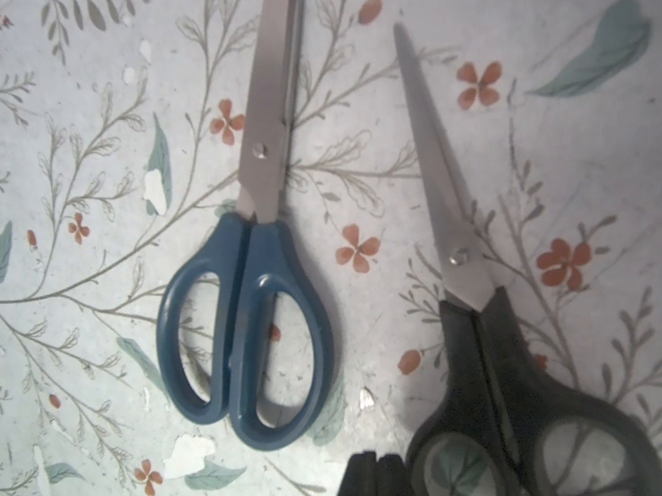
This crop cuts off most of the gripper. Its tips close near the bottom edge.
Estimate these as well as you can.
<question>Measure the sideways offset of the steel-shanked scissors at <247, 254> from the jaws. I need it in mm. Roughly is fine. Use a full sentence.</question>
<answer>The left/right displacement of the steel-shanked scissors at <247, 254> relative to the tool tip is 42 millimetres to the left.</answer>
<question>How far forward is the steel-shanked scissors at <247, 254>, measured from the fingertips along where the gripper points, in mm? Roughly is fine. Use a full sentence.</question>
<answer>Depth-wise, along the approach, the steel-shanked scissors at <247, 254> lie in front of the fingers by 44 millimetres.</answer>
<question>Quick one: in the hand's frame, is the steel-shanked scissors at <247, 254> up or down from the tool line, and how far, in mm? Roughly is fine. Use a full sentence.</question>
<answer>In the wrist view, the vertical jog that puts the tool tip in line with the steel-shanked scissors at <247, 254> is 41 millimetres up.</answer>
